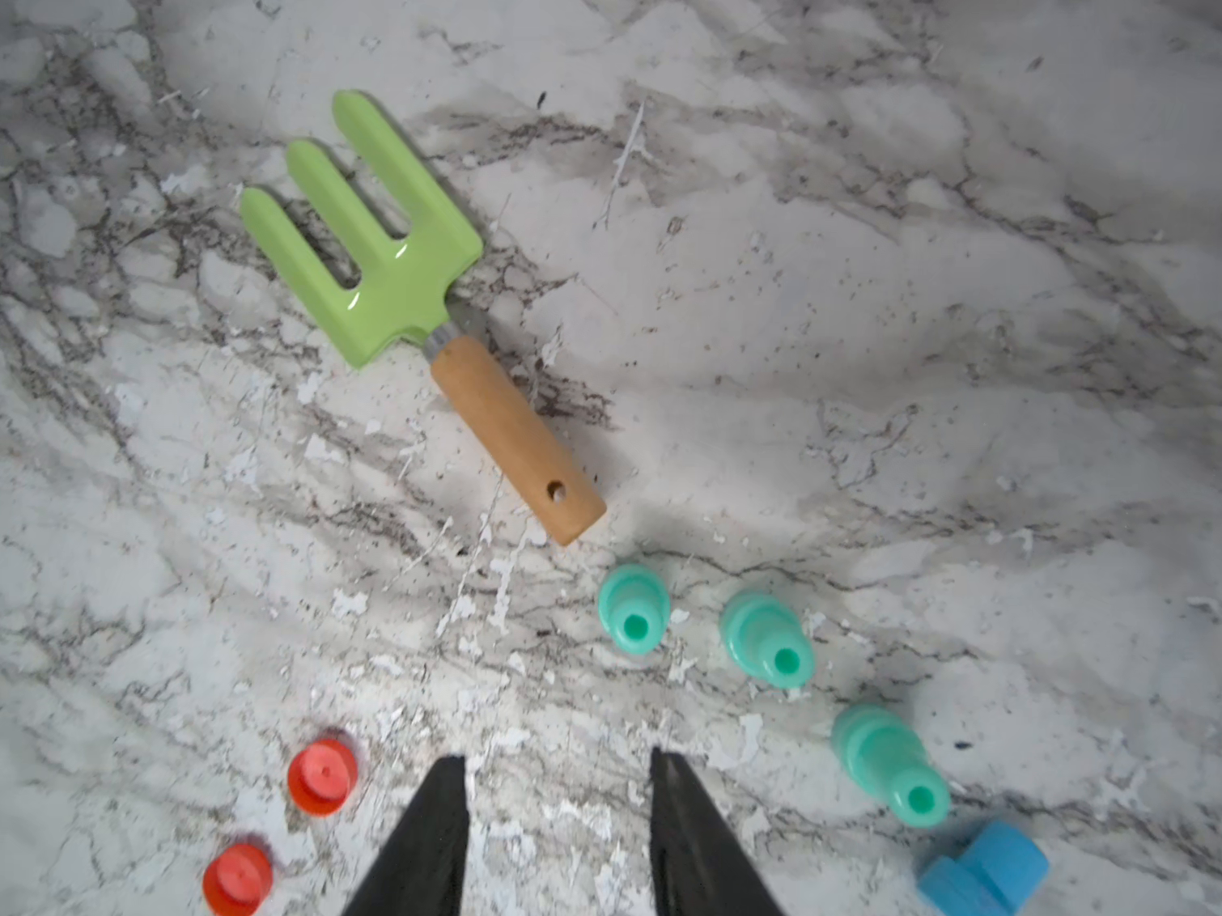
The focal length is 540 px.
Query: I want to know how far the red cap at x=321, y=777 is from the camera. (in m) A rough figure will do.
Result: approximately 0.22 m
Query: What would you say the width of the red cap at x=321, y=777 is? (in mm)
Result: approximately 31 mm
